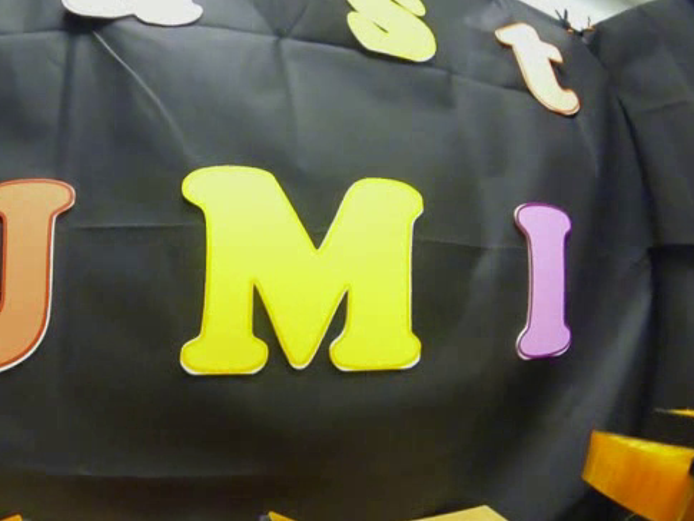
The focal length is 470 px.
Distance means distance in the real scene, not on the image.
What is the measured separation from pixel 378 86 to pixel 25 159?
627mm

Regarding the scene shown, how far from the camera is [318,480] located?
2.220 ft

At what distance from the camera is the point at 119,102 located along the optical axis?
61.3 centimetres

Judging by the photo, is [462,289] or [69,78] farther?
[462,289]

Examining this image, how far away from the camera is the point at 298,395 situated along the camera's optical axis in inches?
26.01

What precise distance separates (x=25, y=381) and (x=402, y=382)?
594mm

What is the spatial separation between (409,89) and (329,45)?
0.569 ft

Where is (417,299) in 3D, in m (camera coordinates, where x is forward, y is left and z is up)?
(0.766, -0.120, -0.069)

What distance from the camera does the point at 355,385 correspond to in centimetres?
70.2

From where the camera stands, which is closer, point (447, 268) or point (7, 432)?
point (7, 432)

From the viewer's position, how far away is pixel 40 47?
57.2cm

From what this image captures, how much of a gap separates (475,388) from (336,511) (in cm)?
35.0

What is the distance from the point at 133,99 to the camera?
62.2 centimetres

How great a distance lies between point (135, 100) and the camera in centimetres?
62.2

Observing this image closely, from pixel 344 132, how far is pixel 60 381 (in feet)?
2.085

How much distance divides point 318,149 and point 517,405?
2.139 feet

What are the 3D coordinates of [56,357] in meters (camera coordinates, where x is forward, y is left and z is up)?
(0.525, 0.397, -0.147)

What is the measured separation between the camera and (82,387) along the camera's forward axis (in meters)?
0.535

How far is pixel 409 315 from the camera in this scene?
75.3 cm

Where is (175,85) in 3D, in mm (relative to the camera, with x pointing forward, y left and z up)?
(651, 240, 327)
